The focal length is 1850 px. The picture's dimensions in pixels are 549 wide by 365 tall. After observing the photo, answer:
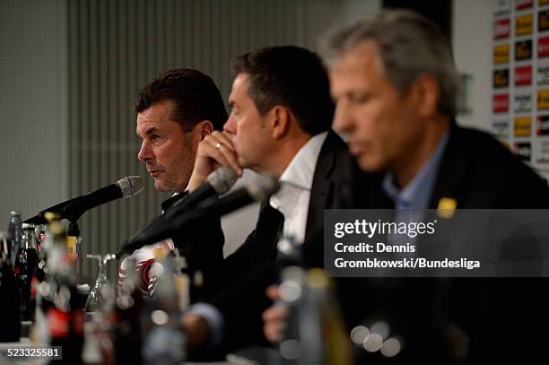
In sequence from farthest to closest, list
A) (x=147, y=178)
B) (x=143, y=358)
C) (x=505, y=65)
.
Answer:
(x=147, y=178) → (x=505, y=65) → (x=143, y=358)

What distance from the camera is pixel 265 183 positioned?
119 inches

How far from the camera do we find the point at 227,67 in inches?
524

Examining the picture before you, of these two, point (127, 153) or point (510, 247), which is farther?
point (127, 153)

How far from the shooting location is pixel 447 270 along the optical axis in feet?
10.4

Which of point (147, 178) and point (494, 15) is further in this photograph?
point (147, 178)

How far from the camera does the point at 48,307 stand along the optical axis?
3596 mm

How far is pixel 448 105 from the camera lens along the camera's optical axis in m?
3.28

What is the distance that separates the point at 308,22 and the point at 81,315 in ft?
33.9

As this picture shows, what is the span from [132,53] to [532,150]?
372 centimetres

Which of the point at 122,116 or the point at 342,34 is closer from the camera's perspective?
the point at 342,34

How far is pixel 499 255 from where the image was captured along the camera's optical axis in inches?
123

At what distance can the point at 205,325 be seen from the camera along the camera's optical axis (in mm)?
3082

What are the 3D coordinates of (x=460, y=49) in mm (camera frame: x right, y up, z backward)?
(1129, 805, -11195)

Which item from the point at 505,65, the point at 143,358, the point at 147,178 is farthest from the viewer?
the point at 147,178

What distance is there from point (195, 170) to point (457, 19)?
6.43m

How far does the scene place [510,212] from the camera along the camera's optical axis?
10.2 feet

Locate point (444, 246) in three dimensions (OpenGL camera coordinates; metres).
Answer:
(0.30, -0.11, -3.29)

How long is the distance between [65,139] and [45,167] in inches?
11.4

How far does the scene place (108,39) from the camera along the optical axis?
42.4 ft

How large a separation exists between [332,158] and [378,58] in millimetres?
1223

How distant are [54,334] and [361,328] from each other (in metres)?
0.97

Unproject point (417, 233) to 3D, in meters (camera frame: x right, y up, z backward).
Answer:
(0.26, -0.09, -3.36)
